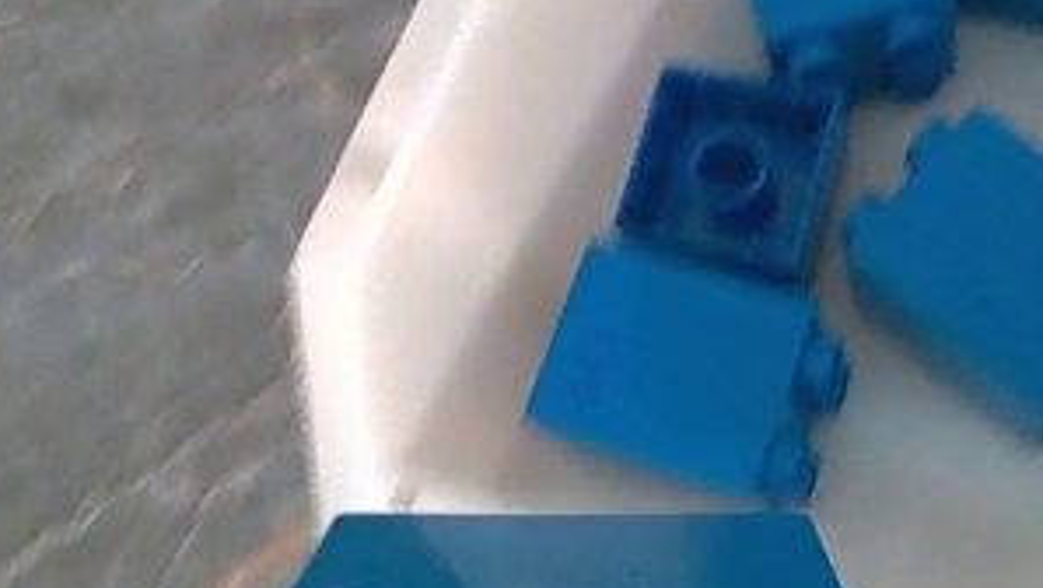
**The small blue lego located at (694,372) wider than 70 millimeters?
Options: Yes | No**
No

**Should the small blue lego located at (694,372) be moved right or left so that it lands in the horizontal middle of the photo?
Options: right | left**
left

